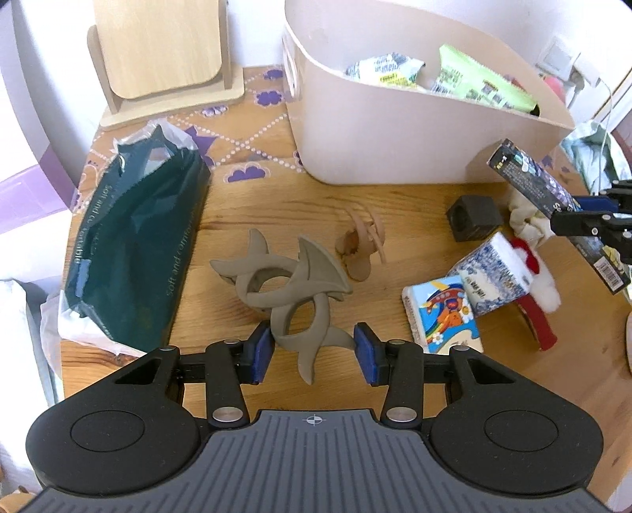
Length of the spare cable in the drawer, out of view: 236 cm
Give the depth of point (193, 77) relative to the camera. (Unit: cm) Round it.
Answer: 26
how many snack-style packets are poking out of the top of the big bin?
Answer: Two packets are clearly poking out of the bin.
From where the camera stands, is point (435, 223) or the dark green tissue pack near (134, 245) closer?
Answer: dark green tissue pack near (134, 245)
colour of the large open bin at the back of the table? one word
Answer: beige
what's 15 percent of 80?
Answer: 12
Tell me how far it is between the dark green tissue pack near (134, 245) and point (435, 223). (Unit: cm) Round it.
Answer: 25
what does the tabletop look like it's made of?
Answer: wood
How far is the black cube near (474, 217) from me, looking through this camera (cm)? Round it.
Answer: 23
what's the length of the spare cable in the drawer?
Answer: The spare cable is 236 cm long.
